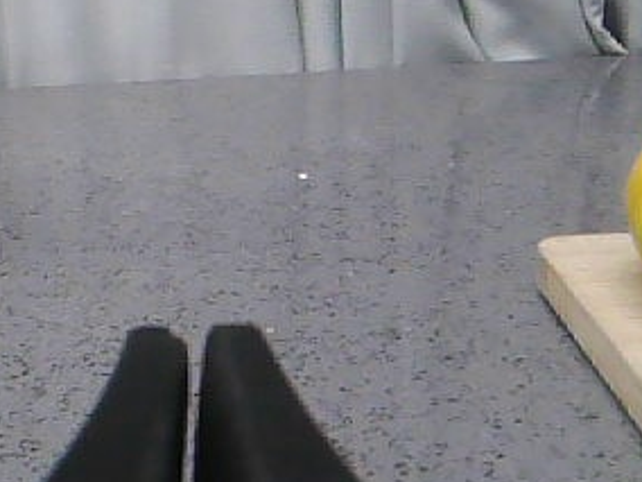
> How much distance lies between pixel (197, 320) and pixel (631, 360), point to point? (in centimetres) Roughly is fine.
about 14 centimetres
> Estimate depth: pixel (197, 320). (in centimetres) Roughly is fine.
about 40 centimetres
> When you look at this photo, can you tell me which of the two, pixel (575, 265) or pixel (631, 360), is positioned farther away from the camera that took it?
pixel (575, 265)
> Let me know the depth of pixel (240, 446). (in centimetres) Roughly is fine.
about 9 centimetres
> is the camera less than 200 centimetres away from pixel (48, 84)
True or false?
true
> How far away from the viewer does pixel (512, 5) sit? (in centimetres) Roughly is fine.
about 72 centimetres
